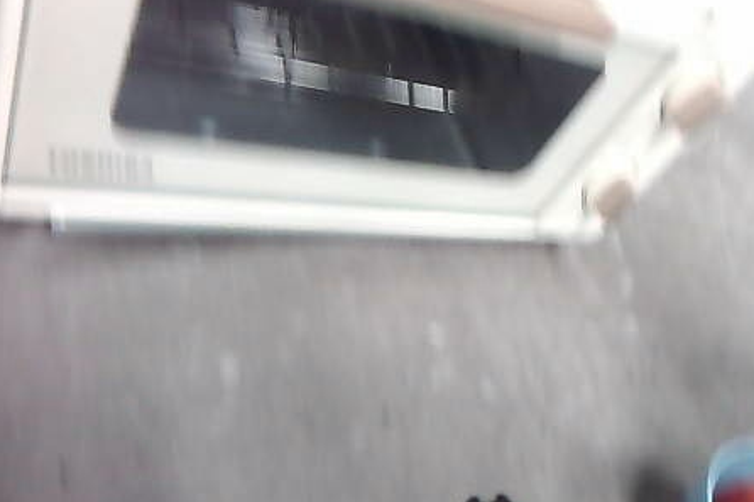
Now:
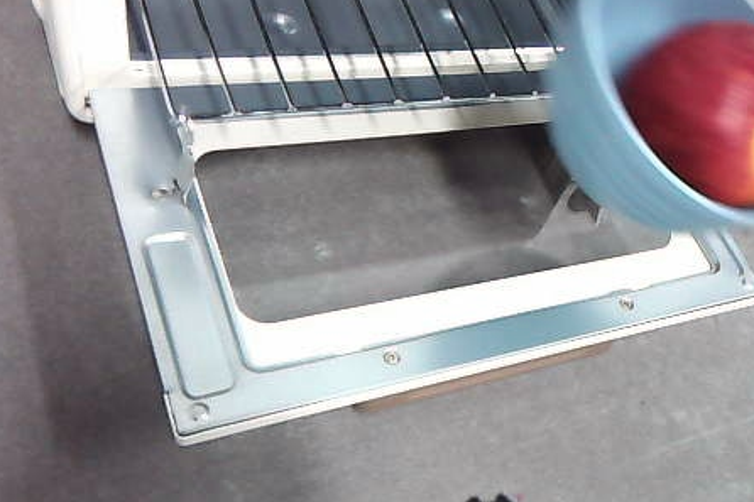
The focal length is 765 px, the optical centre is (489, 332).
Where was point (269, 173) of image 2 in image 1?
[181, 279]
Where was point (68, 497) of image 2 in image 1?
out of view
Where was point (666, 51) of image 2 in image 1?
moved
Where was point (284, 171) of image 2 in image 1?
[197, 279]
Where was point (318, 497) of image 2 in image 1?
out of view
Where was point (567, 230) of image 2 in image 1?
[471, 364]
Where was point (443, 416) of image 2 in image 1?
out of view
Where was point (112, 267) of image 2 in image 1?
out of view
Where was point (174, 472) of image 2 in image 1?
out of view
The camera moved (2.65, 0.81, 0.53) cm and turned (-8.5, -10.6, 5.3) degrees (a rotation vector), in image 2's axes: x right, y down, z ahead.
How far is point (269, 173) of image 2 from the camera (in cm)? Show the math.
Match in image 1: (181, 279)
Lens distortion: small
Corrected for the turn = (181, 279) rotated by (8.5, 10.6, -5.3) degrees = (323, 191)
Parallax in x = 323 - 269 = 54 px
Pixels from centre = 323 - 489 = -166 px
Depth = (focal length * move right - pixels from centre * move ahead) / parallax = (765 * 2.65 - (-166) * 0.53) / 54 = (2027.25 - (-87.98)) / 54 = 2115.23 / 54 = 39.2 cm
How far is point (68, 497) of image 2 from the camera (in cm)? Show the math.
Match in image 1: out of view, so can't triangulate
Estimated depth ≈ 29.1 cm
